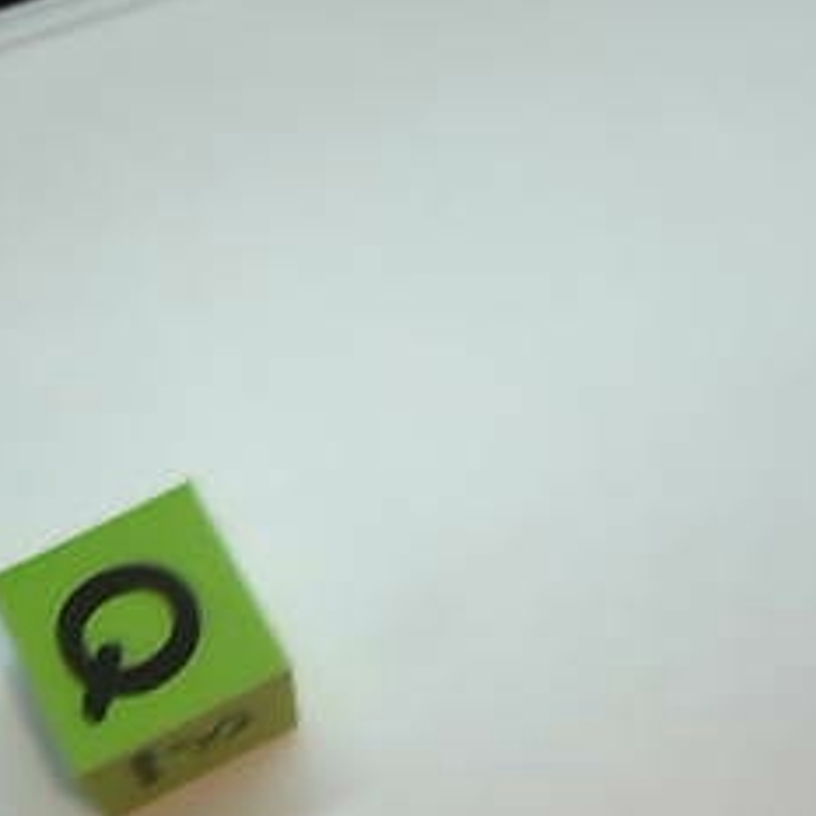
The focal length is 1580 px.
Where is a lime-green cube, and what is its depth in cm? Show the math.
Pixel: (138, 628)
Edges: (35, 706), (251, 598)
Apparent size = sqrt((251 - 35)^2 + (706 - 598)^2) = 241 px
True size ≈ 5.1 cm
Depth = focal length * true size / apparent size = 1580 * 5.1 / 241 = 33.4 cm
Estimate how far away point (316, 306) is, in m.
0.428
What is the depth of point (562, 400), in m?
0.410
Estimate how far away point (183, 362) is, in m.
0.423
